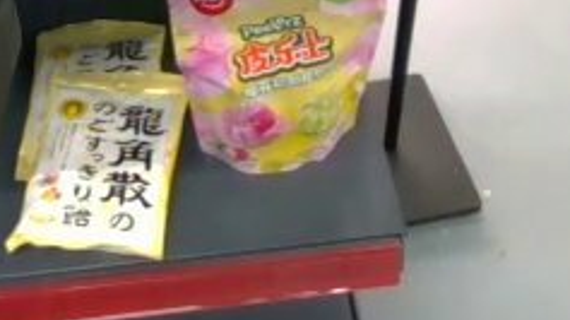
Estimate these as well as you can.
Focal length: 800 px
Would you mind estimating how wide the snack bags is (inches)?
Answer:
4.7
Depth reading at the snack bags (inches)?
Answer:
27.9
